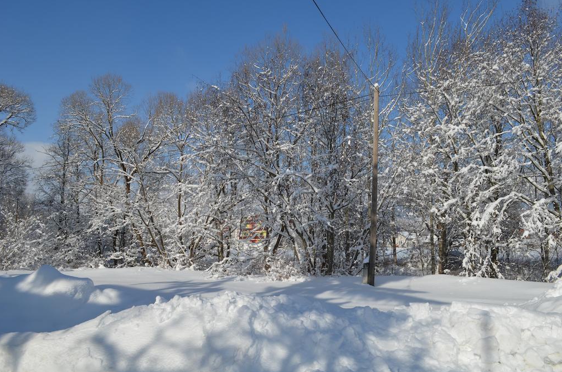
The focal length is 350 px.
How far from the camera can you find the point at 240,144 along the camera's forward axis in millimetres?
12873

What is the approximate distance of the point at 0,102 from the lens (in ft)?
57.6

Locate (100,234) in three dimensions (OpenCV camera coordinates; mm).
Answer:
(-9716, 2606, 19034)

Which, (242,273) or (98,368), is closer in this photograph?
(98,368)

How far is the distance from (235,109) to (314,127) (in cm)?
302

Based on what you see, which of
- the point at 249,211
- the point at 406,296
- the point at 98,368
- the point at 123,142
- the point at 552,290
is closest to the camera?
the point at 98,368

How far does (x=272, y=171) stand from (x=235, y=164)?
1.47 meters

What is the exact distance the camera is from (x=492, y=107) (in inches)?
496

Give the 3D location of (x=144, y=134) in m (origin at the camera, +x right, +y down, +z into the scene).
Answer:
(-6.88, -2.58, 17.79)

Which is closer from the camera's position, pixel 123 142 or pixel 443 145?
pixel 443 145

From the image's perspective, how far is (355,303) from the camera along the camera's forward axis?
22.7 feet

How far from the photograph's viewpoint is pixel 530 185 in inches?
486

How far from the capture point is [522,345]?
337cm

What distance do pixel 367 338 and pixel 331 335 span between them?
0.42 meters

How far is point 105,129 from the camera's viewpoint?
61.4ft

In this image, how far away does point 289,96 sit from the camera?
13012 mm

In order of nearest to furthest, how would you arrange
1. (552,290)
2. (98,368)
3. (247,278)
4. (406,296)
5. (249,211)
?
(98,368), (552,290), (406,296), (247,278), (249,211)

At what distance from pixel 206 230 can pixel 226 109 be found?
4.99m

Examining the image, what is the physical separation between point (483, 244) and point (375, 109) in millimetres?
6936

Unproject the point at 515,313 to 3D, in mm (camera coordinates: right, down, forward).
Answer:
(2505, 1361, 3762)

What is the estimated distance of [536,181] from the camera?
11816 millimetres

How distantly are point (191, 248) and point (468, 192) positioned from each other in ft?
38.1

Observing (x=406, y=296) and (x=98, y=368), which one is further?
(x=406, y=296)
